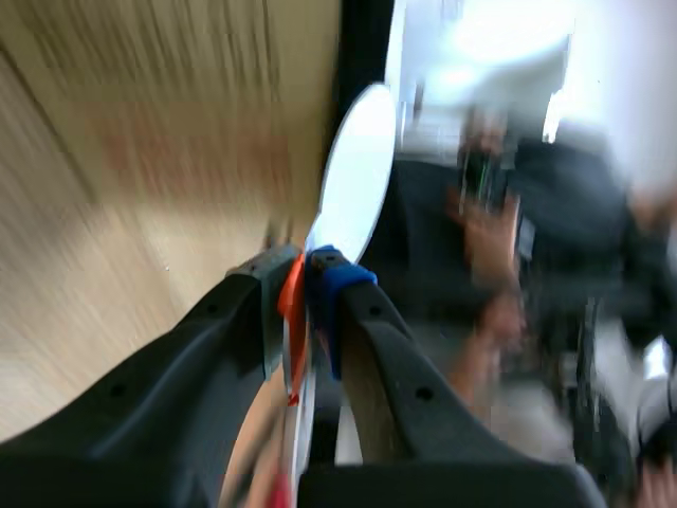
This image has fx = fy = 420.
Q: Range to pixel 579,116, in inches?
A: 89.3in.
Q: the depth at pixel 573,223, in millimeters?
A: 867mm.
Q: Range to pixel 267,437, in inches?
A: 18.3in.
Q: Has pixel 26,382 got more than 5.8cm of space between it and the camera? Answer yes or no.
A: Yes.
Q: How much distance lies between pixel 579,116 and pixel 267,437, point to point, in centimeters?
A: 246.6cm.
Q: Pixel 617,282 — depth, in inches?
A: 30.2in.
